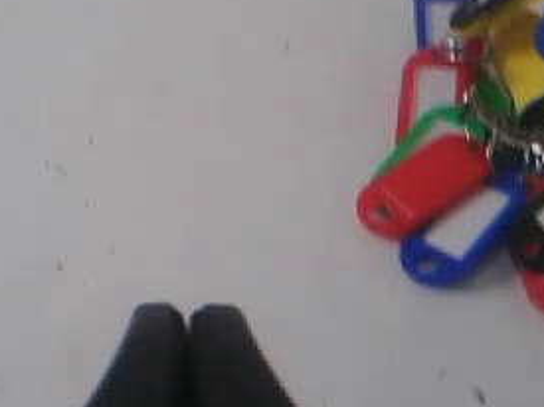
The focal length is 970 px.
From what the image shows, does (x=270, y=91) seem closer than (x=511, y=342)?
No

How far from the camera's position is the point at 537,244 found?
0.298 meters

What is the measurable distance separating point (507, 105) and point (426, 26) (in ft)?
0.178

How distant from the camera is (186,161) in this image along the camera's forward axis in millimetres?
328

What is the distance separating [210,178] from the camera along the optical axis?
1.061 feet

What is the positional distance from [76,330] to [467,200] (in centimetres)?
12.6

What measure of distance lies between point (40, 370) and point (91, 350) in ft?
0.050

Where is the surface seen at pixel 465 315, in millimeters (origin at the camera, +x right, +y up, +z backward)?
(55, -31, -291)

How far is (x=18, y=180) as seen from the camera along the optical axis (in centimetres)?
32.1

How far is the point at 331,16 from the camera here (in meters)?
0.383

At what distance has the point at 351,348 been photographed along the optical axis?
0.282 meters

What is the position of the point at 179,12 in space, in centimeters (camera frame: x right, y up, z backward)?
(-3.7, 7.6, -38.4)

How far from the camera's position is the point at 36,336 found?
28.0cm

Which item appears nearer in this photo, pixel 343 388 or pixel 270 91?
pixel 343 388

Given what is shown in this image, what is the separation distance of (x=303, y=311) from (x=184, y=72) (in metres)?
0.113

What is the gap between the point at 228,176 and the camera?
32.4 cm

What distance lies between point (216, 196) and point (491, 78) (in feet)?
0.355

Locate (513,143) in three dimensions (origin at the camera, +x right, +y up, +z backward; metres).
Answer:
(0.077, 0.020, -0.325)

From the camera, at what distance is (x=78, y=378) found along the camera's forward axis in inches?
10.70

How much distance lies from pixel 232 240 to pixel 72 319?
0.055 m
